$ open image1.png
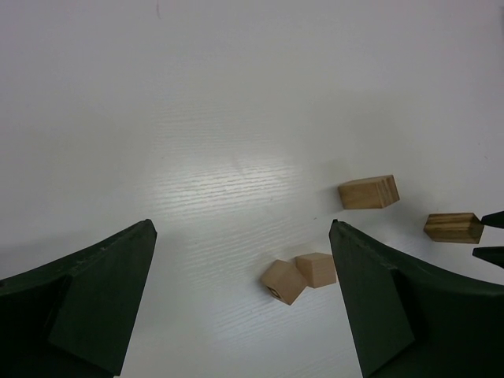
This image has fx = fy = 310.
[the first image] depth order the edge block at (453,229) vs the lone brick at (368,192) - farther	the edge block
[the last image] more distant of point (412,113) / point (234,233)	point (412,113)
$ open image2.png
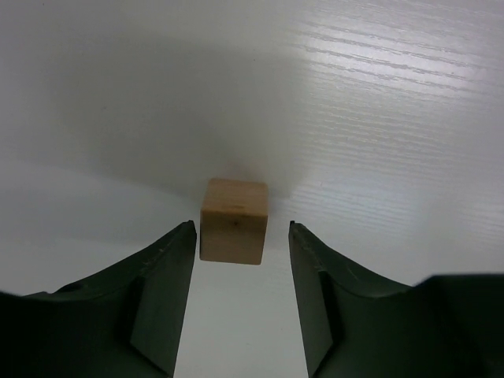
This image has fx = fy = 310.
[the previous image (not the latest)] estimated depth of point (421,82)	45.6 cm
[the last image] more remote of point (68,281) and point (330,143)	point (68,281)
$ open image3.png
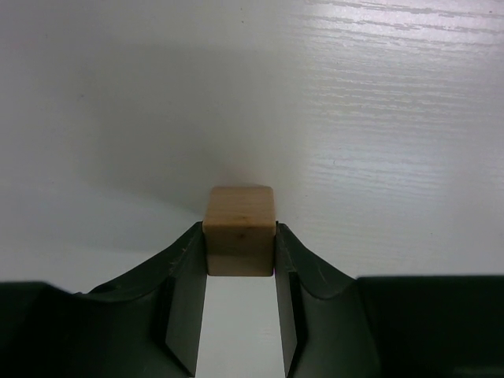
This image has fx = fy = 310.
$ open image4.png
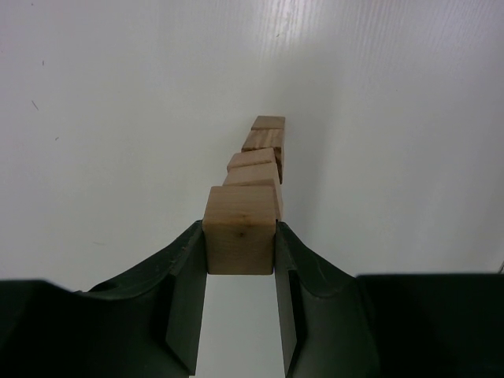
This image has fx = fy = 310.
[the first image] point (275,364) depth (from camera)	32.0 cm
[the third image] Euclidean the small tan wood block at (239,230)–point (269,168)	3.4 cm
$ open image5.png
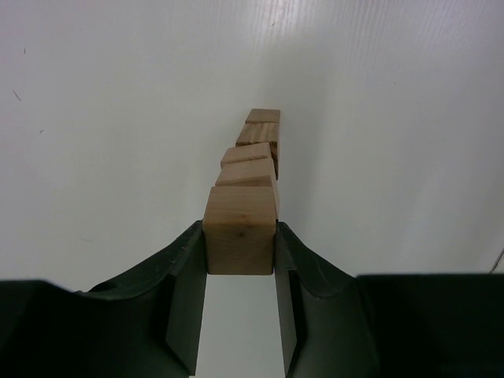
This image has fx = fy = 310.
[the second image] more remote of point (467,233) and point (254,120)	point (467,233)
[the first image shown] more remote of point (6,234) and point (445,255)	point (445,255)
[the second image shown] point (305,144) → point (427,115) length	5.6 cm
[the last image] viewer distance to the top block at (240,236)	12.9 cm
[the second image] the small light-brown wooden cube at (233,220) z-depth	13.1 cm
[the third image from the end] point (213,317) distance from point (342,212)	11.5 cm
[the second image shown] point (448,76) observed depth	13.2 cm
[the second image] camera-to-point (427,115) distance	14.0 cm
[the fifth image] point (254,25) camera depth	28.8 cm
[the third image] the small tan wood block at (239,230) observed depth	12.3 cm
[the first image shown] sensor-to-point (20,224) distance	23.5 cm
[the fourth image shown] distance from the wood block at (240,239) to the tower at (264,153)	9.5 cm
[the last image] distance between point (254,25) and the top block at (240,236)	23.5 cm
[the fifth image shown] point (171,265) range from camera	9.1 cm
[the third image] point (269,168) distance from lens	14.2 cm
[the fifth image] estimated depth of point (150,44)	30.3 cm
